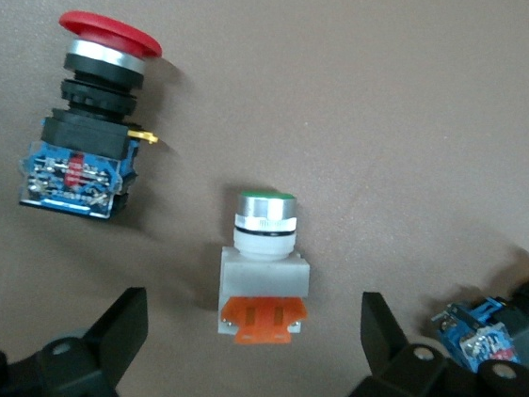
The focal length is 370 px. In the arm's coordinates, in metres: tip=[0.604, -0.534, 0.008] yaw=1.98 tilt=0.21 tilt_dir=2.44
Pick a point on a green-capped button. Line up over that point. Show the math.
Green-capped button: pixel (264, 261)
Where the gripper would land: (254, 313)
Gap right in the image ≈ 0.002 m
Gap up in the image ≈ 0.027 m
Image right, in the arm's axes = (cos(yaw), sin(yaw)) = (cos(1.98), sin(1.98)) = (-0.398, 0.917)
Image up, in the arm's axes = (-sin(yaw), cos(yaw)) = (-0.917, -0.398)
Move = gap right × image right + gap up × image up = 0.002 × (-0.398, 0.917) + 0.027 × (-0.917, -0.398) = (-0.026, -0.009) m
Target = tip + move = (0.604, -0.534) + (-0.026, -0.009) = (0.578, -0.543) m
Distance to move = √((-0.026)² + (-0.009)²) = 0.028 m
Lined up before moving (within 0.02 m)? 0.028 ≥ 0.02, so no
